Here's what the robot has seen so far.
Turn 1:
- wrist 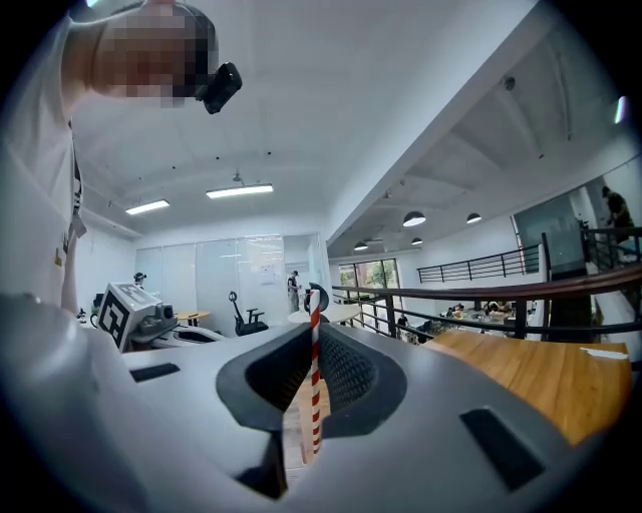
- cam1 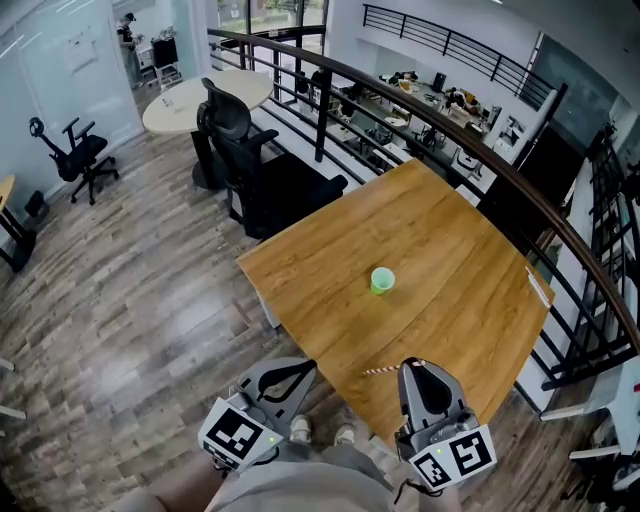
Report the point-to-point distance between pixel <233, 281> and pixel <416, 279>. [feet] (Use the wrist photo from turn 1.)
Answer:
27.9 ft.
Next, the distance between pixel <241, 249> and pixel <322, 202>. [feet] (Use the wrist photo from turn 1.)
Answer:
8.1 ft.
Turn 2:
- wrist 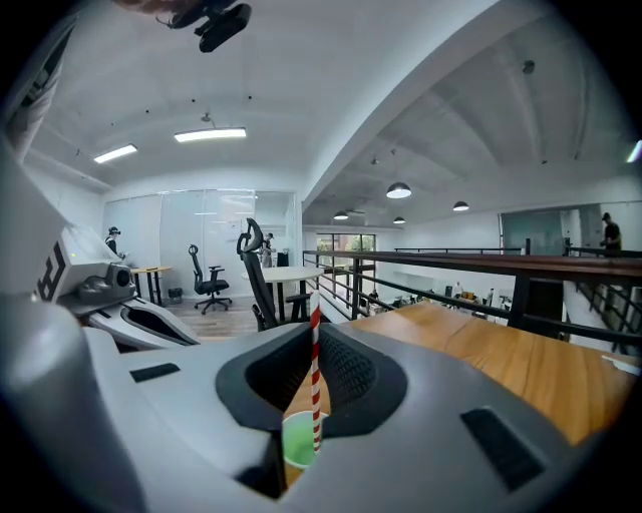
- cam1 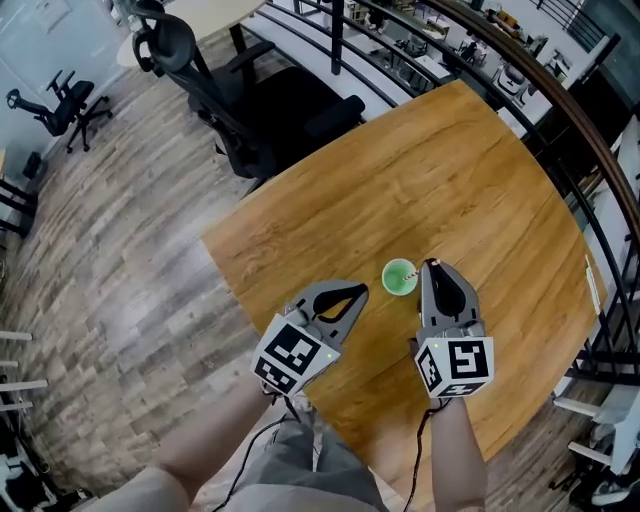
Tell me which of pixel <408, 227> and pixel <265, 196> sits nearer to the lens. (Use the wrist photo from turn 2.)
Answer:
Pixel <265, 196>.
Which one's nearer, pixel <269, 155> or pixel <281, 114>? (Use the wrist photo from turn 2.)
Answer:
Pixel <281, 114>.
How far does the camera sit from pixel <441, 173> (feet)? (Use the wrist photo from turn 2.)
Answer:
13.3 ft.
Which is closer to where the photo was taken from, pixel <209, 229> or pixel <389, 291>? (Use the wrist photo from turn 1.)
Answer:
Pixel <389, 291>.
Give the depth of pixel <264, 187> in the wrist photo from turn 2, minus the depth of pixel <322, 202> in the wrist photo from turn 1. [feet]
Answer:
-2.7 ft.
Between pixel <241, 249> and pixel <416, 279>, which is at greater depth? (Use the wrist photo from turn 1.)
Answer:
Pixel <416, 279>.
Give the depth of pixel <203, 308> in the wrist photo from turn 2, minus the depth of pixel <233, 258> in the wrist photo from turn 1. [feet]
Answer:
-3.4 ft.
